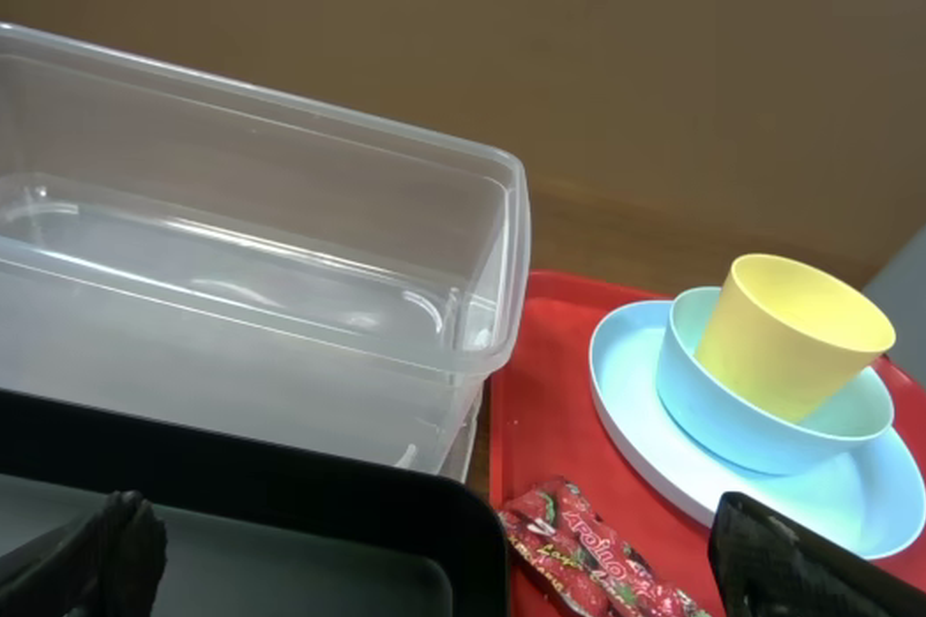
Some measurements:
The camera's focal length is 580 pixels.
Operator: To grab the red printed wrapper at 607,584, should the gripper move toward the right or left side of the image?
Robot: right
Operator: Should the operator aim the camera further right or left to frame the red printed wrapper at 607,584 in the middle?
Robot: right
